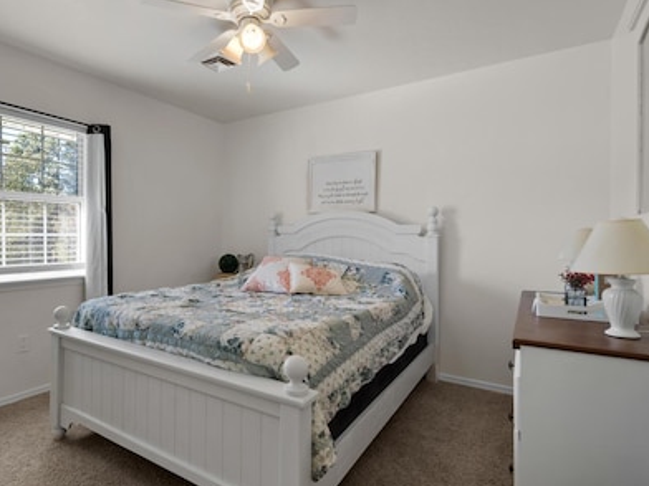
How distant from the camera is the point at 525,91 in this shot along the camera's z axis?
306 centimetres

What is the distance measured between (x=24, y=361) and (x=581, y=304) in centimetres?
315

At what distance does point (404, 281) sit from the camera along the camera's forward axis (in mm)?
2979

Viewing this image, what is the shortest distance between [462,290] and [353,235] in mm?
915

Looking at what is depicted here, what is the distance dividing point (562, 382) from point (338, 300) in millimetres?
1463

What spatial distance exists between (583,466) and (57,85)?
11.3 feet

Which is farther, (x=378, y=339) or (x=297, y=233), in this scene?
(x=297, y=233)

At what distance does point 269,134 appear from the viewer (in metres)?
4.02

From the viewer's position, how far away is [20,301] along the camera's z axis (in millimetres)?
2485

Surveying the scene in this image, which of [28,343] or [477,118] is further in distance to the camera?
[477,118]

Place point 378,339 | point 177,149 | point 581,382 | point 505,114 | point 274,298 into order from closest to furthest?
point 581,382 < point 378,339 < point 274,298 < point 505,114 < point 177,149

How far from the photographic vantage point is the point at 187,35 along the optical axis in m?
2.40

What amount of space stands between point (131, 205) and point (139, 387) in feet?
6.42

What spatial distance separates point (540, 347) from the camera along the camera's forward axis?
1343 mm

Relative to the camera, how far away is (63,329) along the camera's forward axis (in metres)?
2.01

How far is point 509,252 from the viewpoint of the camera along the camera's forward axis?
3109 millimetres

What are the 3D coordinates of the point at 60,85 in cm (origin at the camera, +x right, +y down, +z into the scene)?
(-189, -113, 269)

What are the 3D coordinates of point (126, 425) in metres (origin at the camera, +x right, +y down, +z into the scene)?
(-0.93, 0.86, 1.82)

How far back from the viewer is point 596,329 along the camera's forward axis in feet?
5.15

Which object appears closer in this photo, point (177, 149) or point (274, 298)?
point (274, 298)

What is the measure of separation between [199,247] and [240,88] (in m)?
1.60

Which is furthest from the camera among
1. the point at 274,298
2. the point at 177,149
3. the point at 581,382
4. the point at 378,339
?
the point at 177,149

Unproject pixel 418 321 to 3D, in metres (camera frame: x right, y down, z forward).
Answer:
(0.59, 0.52, 2.89)
